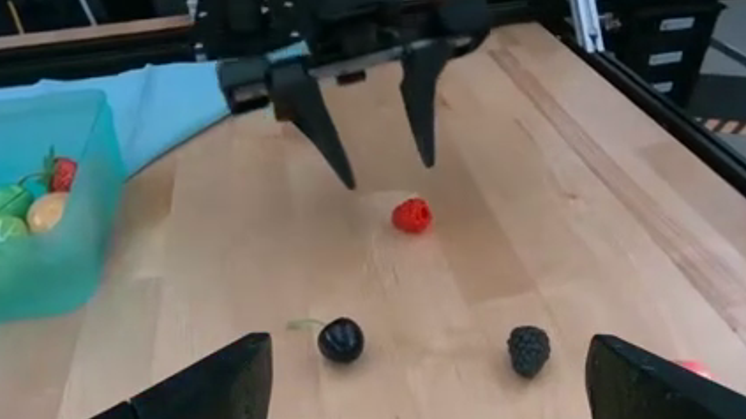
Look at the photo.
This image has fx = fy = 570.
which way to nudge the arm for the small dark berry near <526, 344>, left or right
My answer: right.
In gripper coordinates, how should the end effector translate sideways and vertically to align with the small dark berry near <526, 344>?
Move 6.7 centimetres to the right and 8.7 centimetres down.
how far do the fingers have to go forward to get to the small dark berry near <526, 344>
Around 16.7 centimetres to go.
